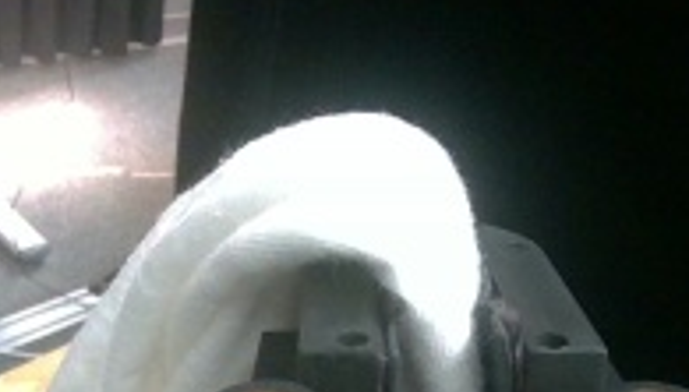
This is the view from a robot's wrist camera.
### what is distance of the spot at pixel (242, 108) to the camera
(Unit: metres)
About 1.51 m.

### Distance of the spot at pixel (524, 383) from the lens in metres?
About 0.08 m.

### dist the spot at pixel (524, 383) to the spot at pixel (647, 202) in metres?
About 1.01 m.

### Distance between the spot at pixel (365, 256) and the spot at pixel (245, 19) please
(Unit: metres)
About 1.38 m.

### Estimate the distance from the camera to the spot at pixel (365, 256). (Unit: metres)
About 0.09 m.

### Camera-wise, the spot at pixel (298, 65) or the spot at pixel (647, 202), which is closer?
The spot at pixel (647, 202).

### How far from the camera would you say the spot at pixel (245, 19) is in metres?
About 1.41 m.

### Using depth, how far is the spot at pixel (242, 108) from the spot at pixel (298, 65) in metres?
About 0.15 m.

